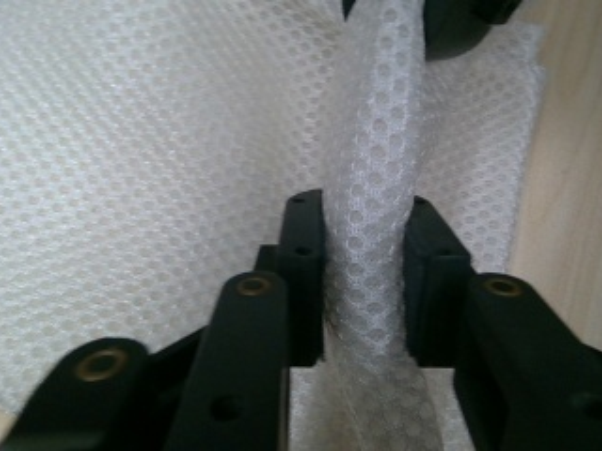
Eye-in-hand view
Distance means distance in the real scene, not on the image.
Distance (the spot at (544, 183), the spot at (273, 194)) ... 0.088 m
the spot at (591, 23) to the spot at (397, 29) dist ... 0.112 m
depth to the spot at (578, 177) ... 0.128 m
